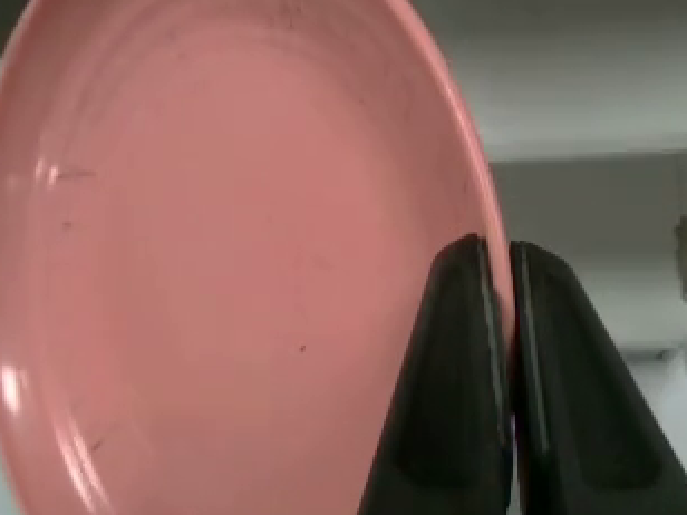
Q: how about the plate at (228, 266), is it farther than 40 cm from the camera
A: no
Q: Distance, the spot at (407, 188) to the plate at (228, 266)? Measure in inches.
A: 2.2 in
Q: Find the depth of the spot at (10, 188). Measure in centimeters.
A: Roughly 20.2 cm.
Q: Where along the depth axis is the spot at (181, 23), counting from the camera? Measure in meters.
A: It's roughly 0.166 m from the lens.
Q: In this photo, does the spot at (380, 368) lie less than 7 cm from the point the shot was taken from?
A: no
